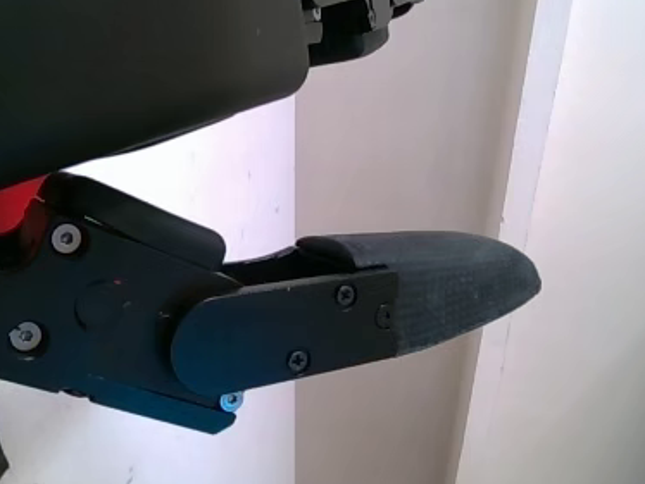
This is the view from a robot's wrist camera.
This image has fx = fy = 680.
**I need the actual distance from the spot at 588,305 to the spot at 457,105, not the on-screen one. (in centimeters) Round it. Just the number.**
25

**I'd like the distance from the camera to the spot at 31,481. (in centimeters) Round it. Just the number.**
25

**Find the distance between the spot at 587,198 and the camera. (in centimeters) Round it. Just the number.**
64

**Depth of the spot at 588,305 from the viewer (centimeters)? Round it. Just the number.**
69

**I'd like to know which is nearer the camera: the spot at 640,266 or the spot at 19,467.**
spot at 19,467

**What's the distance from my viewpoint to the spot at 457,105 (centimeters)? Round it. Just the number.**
60

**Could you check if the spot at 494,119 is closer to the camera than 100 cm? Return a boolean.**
true

